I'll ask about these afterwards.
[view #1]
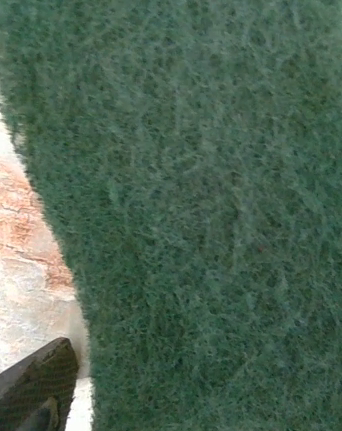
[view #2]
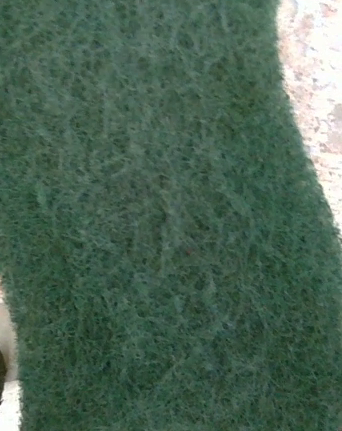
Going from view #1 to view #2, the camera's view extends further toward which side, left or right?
Right
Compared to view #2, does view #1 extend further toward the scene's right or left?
Left
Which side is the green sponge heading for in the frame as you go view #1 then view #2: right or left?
Left
